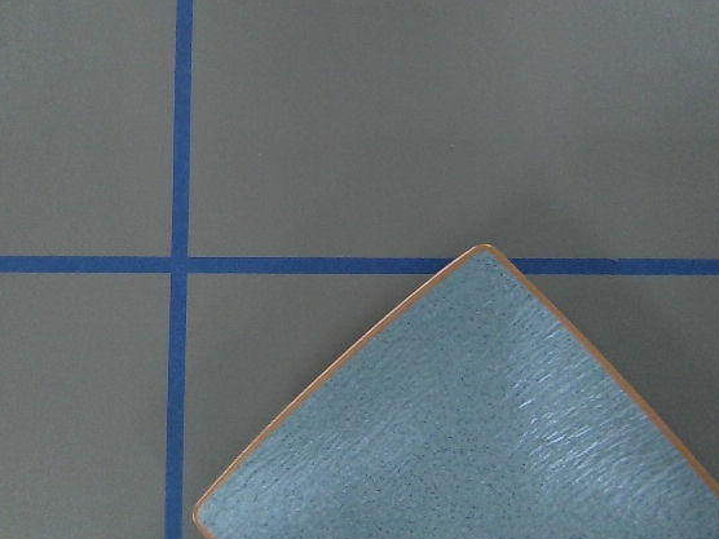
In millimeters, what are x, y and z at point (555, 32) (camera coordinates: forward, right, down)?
(380, 125, -151)

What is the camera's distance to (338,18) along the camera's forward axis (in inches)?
14.84

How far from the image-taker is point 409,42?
14.86 inches

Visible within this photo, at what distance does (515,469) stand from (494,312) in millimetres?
88

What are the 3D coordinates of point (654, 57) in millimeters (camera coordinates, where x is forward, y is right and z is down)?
(381, 189, -136)

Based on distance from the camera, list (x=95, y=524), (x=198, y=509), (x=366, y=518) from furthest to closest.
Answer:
(x=95, y=524), (x=366, y=518), (x=198, y=509)

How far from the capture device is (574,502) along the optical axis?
12.80 inches

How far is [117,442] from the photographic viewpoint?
367mm

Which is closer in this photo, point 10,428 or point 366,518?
point 366,518

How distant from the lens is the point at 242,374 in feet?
1.213

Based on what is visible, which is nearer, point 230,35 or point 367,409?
point 367,409

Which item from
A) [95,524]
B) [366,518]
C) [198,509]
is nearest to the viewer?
[198,509]

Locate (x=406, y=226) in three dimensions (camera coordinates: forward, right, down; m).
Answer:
(0.374, 0.030, -0.027)

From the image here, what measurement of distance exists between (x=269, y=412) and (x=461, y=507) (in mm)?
125

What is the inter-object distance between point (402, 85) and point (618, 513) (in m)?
0.276

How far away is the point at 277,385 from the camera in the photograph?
37.0cm

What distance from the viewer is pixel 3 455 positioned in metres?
0.365

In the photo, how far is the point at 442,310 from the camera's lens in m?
0.316

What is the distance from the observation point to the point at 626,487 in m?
0.320

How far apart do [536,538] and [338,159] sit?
0.806ft

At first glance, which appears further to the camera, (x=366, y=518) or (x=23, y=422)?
(x=23, y=422)

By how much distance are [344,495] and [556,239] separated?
199mm

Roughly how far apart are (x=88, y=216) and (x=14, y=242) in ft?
0.156
